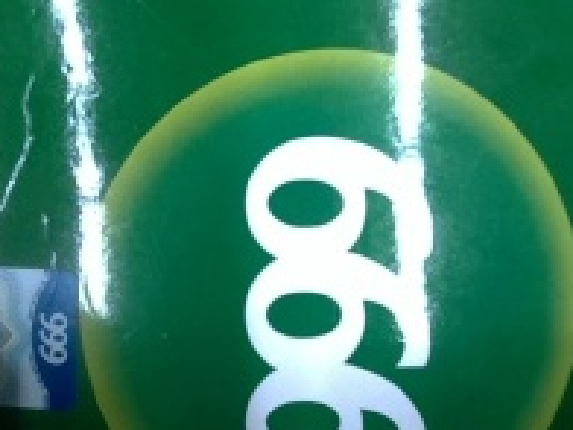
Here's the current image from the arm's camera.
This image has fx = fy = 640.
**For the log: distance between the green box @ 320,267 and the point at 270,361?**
11 millimetres

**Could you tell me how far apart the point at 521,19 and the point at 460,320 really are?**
30 millimetres

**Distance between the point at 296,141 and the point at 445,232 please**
17 millimetres

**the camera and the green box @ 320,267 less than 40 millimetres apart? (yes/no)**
no

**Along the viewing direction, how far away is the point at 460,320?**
65 millimetres

